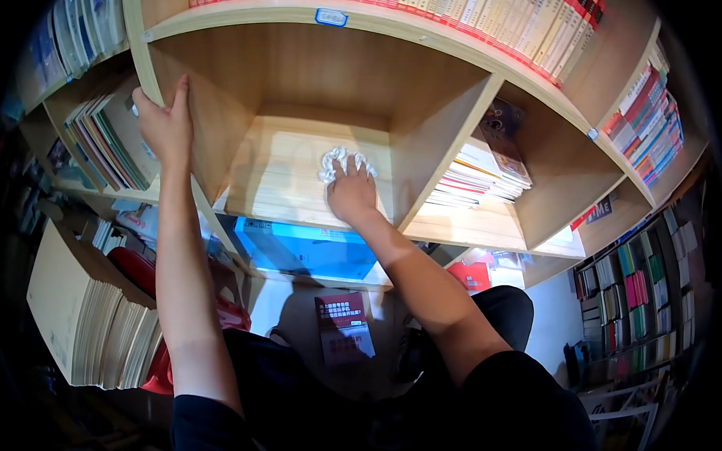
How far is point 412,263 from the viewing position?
0.363 metres

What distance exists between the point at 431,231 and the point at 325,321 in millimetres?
402

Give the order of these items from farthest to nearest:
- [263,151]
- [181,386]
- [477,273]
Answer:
[477,273] > [263,151] > [181,386]

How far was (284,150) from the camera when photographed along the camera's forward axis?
540mm

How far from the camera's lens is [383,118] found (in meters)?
0.689

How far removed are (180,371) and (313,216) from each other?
0.363 meters

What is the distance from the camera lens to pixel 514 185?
557mm

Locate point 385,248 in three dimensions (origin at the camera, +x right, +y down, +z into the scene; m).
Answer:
(0.040, 0.037, 0.384)

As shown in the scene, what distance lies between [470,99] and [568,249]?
67.8 cm

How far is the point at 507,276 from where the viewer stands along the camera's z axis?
0.911 metres

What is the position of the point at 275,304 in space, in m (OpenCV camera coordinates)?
(-0.305, 0.284, 0.796)

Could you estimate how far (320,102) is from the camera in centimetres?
64.7

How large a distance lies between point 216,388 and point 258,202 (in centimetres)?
35.6

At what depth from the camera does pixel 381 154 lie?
607 millimetres

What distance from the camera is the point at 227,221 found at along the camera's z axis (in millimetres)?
537

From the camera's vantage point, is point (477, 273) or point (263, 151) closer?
point (263, 151)

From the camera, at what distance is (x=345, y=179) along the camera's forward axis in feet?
1.558

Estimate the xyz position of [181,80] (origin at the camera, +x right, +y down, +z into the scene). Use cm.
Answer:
(-23.8, -19.7, 21.4)

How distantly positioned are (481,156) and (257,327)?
2.741 feet

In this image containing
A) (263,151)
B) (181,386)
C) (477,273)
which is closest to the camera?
(181,386)

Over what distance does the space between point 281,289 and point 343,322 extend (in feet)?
0.936

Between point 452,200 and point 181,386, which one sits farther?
point 452,200
